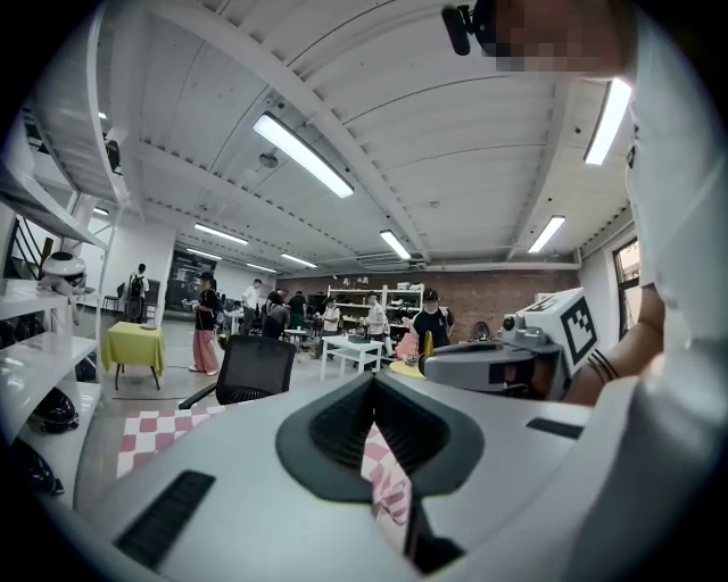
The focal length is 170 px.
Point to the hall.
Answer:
(432, 324)

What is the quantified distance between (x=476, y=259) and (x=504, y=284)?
0.934 meters

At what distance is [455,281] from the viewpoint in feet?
13.423

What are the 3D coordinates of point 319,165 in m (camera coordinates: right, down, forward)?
(-0.453, -1.209, 1.411)

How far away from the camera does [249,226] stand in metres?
3.516

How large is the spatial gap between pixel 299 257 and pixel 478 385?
5.048 m

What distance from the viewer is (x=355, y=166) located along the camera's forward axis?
1585 millimetres

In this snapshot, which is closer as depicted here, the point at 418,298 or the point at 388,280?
the point at 418,298

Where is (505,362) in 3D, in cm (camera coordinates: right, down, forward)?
(12.4, 6.4, 12.2)

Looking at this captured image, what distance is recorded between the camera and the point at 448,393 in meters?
0.074

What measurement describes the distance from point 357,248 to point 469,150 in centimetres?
345.7

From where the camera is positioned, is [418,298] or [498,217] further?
[418,298]

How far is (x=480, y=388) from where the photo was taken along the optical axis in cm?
12.5

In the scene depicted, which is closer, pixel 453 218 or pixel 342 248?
pixel 453 218

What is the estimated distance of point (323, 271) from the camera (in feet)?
17.318

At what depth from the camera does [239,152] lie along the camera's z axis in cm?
148.3

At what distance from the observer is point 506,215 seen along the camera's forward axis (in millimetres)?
2183

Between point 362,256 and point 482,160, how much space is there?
355.6 centimetres
